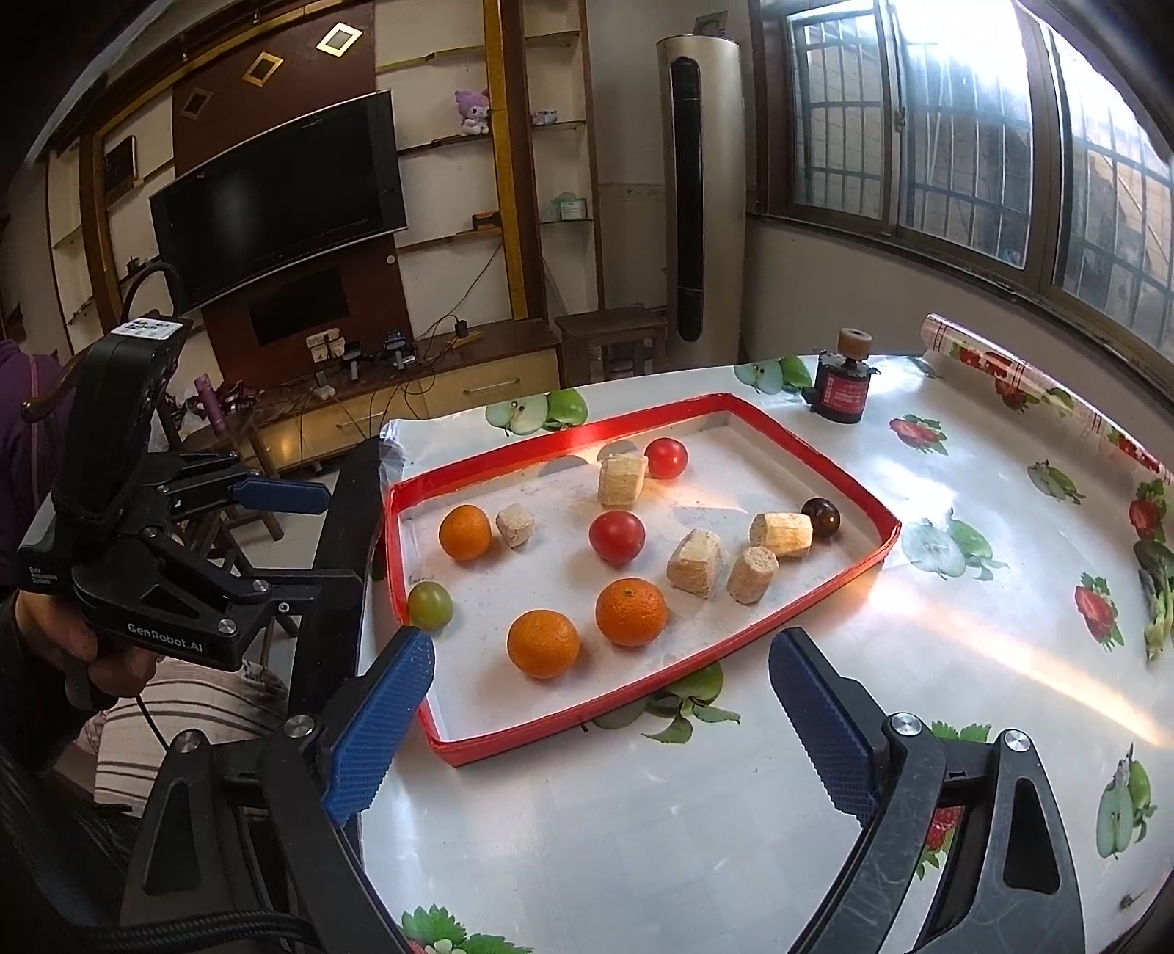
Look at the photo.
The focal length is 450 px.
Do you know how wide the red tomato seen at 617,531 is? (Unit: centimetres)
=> 3.2 centimetres.
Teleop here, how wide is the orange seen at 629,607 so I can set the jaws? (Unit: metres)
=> 0.036 metres.
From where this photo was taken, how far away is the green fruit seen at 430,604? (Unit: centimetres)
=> 23.4 centimetres.
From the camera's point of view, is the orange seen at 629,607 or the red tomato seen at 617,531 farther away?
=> The red tomato.
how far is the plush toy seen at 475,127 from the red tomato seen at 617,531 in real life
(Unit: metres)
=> 2.056 metres.
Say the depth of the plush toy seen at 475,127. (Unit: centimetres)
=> 137.9 centimetres.
